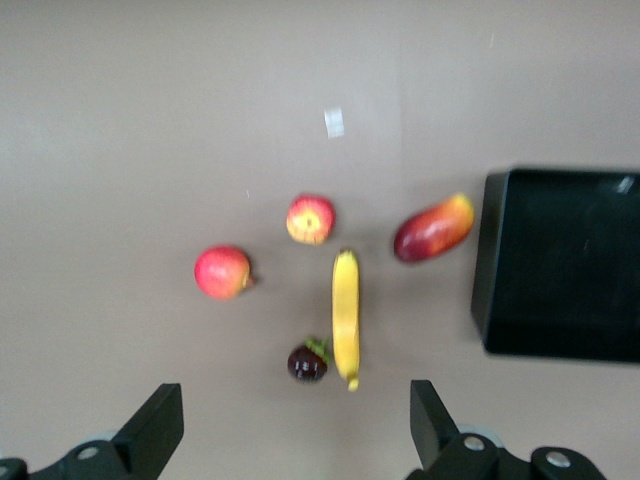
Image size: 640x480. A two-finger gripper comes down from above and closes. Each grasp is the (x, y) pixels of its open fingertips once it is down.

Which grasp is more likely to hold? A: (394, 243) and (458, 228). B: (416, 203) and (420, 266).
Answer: B

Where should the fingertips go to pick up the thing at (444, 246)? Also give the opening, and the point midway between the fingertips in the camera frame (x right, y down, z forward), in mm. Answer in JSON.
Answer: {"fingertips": [[419, 203], [443, 256]], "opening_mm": 82, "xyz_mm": [150, -20, 534]}

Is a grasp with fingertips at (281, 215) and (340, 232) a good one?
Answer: Yes

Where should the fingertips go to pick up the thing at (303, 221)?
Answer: [[287, 198], [337, 234]]

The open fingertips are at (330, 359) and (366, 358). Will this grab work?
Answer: No

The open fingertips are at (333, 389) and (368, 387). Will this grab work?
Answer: No

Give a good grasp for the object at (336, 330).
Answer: [[327, 308], [365, 308]]

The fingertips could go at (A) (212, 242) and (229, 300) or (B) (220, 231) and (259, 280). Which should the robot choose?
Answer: A

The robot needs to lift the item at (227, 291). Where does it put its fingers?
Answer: [[202, 247], [244, 293]]

